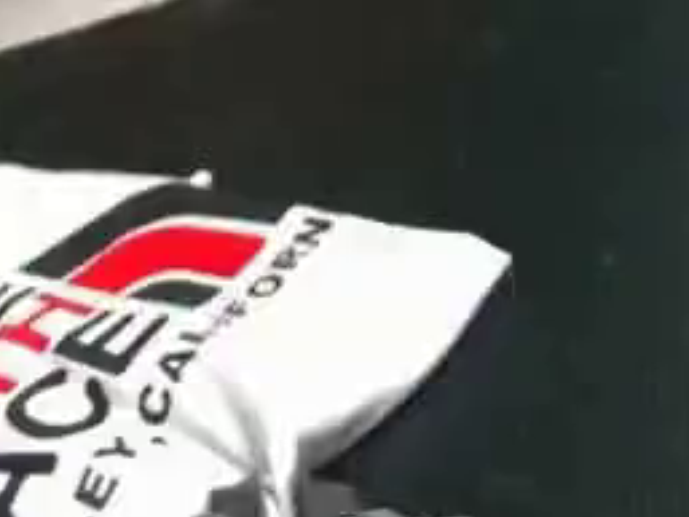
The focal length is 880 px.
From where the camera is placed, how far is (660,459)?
203 millimetres

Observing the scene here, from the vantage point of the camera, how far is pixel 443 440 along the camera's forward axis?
22.9 centimetres

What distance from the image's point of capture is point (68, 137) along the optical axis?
52.7 cm

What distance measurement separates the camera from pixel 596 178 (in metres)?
0.299

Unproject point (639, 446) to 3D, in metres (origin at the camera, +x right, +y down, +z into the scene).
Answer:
(0.067, 0.043, 0.207)

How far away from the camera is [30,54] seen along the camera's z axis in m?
0.732

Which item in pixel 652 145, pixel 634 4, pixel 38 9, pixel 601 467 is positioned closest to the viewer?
pixel 601 467

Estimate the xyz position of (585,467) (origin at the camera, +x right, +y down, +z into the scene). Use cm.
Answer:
(5.5, 4.8, 20.8)

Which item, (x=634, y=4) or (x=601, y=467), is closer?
(x=601, y=467)

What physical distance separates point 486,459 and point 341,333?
0.063 metres

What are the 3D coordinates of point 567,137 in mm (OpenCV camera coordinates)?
(78, -43, 326)

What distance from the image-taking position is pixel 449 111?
0.375 metres

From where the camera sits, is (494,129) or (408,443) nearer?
(408,443)

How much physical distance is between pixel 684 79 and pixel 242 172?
7.25 inches

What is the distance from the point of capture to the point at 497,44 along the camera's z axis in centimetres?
40.9

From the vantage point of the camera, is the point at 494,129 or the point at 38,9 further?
the point at 38,9

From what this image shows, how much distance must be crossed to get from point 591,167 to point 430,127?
0.275 ft

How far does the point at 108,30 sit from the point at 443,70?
0.388 m

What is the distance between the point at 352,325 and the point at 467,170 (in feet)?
0.311

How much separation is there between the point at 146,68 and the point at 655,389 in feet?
1.465

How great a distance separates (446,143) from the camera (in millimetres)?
355

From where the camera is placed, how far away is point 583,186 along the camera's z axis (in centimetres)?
29.7

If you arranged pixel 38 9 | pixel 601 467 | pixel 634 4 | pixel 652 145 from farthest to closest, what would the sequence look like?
1. pixel 38 9
2. pixel 634 4
3. pixel 652 145
4. pixel 601 467
